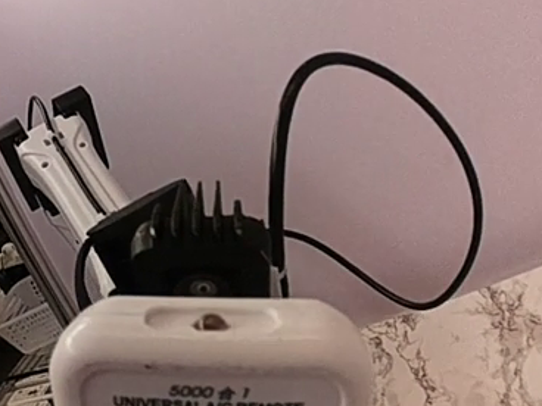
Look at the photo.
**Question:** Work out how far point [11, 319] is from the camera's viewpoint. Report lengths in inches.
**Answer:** 38.3

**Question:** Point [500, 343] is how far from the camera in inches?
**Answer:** 21.3

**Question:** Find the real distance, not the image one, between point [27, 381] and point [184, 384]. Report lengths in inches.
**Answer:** 37.4

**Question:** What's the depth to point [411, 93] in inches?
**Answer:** 25.2

